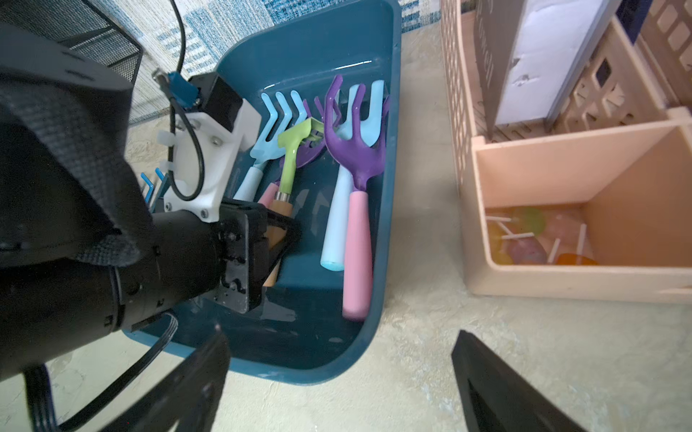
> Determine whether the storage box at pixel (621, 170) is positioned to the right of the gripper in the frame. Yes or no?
yes
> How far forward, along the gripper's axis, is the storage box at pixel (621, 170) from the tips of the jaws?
7.4 cm
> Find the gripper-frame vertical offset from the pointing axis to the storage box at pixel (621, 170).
4.7 cm up
